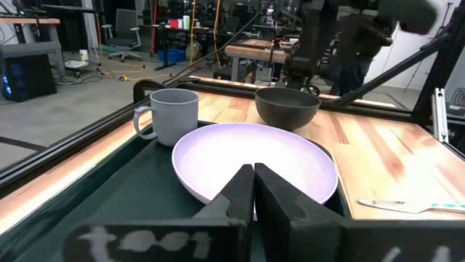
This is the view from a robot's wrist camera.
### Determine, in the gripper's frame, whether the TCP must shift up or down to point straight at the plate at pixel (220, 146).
down

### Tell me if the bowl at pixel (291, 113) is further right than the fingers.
Yes

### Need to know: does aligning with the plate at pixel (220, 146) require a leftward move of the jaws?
Yes

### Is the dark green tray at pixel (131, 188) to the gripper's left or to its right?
left

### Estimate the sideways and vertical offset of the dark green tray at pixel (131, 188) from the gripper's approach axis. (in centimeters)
left: 15.8, then down: 13.4

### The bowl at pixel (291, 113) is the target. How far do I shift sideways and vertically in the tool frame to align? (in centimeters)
right: 10.7, then down: 7.1

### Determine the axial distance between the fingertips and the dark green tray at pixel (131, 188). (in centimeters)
19.2

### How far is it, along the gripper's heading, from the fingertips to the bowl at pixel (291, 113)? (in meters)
0.376

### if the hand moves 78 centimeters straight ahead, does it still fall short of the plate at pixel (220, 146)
No

